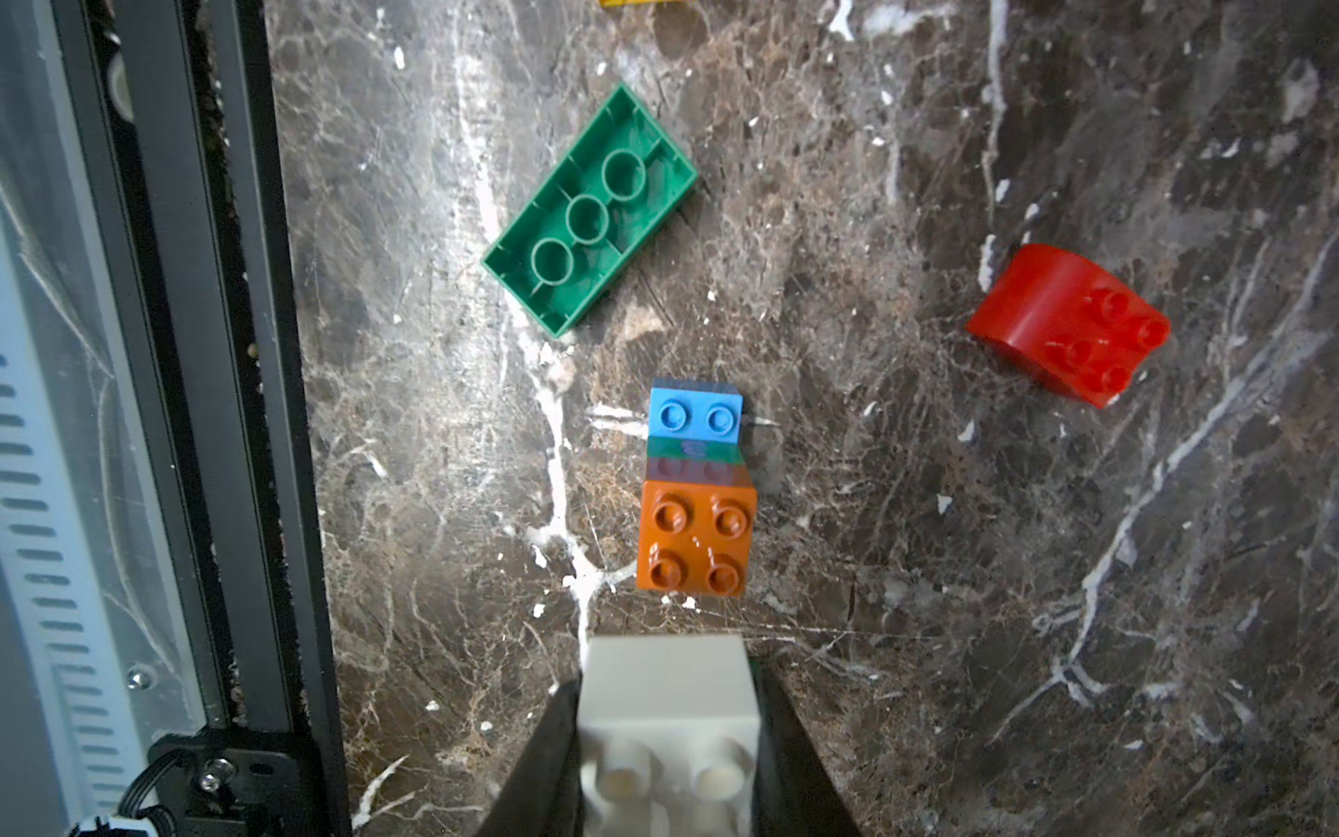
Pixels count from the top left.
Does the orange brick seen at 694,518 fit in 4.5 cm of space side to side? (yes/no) yes
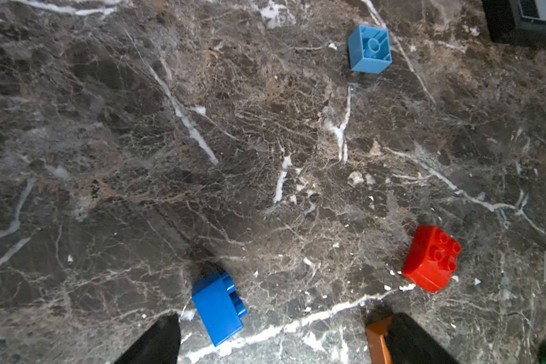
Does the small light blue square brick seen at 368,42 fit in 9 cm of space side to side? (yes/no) yes
